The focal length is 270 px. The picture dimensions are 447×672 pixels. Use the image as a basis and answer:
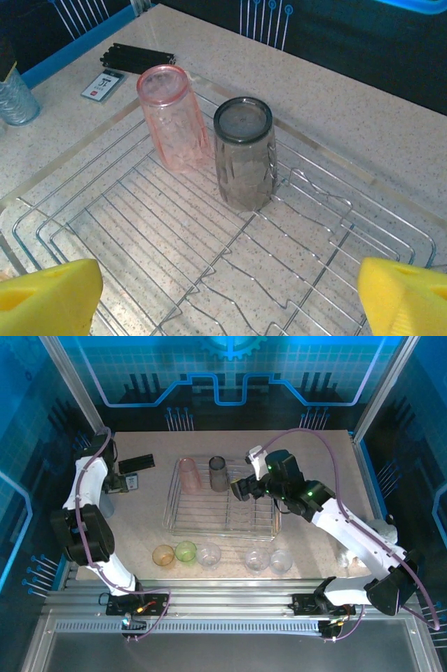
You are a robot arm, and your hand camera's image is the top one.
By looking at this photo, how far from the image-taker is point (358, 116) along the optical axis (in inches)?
19.01

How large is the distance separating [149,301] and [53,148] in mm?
323

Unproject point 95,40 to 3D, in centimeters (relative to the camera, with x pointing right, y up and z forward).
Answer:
(-33.1, 33.4, 69.4)

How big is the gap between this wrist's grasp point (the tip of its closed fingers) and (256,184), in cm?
23.0

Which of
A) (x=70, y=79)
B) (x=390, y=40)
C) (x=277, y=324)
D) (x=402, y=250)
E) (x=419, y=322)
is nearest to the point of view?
(x=419, y=322)

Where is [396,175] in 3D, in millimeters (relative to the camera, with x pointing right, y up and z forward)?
(267, -7, 419)

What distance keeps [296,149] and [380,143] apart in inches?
5.54

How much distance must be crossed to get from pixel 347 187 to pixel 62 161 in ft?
1.302

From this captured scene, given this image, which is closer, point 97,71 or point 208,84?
point 208,84

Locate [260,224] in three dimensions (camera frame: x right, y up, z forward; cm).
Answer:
(5.2, -7.6, 39.1)

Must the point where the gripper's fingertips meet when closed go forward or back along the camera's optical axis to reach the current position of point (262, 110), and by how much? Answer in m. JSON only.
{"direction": "forward", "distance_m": 0.184}

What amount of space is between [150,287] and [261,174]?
0.679 feet

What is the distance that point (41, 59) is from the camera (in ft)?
2.049

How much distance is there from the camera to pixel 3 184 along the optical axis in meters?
0.448

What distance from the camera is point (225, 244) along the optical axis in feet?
1.242

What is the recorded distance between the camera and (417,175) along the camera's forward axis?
0.417 m

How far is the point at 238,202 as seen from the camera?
0.353 meters

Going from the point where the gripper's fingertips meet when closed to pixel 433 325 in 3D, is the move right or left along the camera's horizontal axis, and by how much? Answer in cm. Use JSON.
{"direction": "right", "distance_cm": 4.6}

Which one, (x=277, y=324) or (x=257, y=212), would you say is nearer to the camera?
(x=277, y=324)

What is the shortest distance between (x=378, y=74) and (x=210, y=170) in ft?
1.168

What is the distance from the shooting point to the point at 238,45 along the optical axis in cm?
60.3

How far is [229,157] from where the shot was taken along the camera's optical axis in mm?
284

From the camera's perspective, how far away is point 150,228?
1.298 feet

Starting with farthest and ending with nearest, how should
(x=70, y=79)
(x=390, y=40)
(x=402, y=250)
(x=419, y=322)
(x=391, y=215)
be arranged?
(x=70, y=79)
(x=390, y=40)
(x=391, y=215)
(x=402, y=250)
(x=419, y=322)

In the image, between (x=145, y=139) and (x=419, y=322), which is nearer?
(x=419, y=322)

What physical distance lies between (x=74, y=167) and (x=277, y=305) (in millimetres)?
382

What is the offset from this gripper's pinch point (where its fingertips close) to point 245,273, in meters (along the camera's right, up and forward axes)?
(0.026, -0.100, 0.263)
